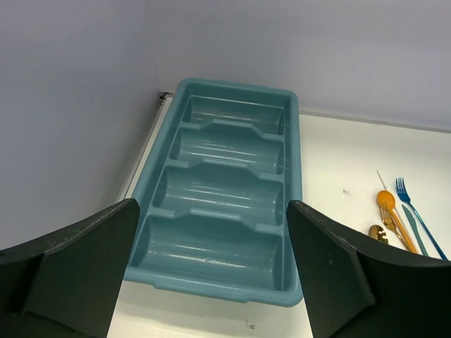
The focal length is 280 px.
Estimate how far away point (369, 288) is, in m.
0.067
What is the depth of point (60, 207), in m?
0.434
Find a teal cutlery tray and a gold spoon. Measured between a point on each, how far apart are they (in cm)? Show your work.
Teal cutlery tray: pixel (220, 177), depth ≈ 57.5 cm
Gold spoon: pixel (376, 232), depth ≈ 53.4 cm
Difference in the image plane ≈ 32.4 cm
Depth difference = 57.5 − 53.4 = 4.1 cm
Total distance = √(difference in the image plane² + depth difference²) = √(32.4² + 4.1²) = 32.7 cm
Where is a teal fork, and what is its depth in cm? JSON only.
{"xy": [402, 191], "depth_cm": 62.0}
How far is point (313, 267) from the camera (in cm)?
10.6
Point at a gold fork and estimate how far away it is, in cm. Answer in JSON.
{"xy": [385, 217], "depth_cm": 57.5}
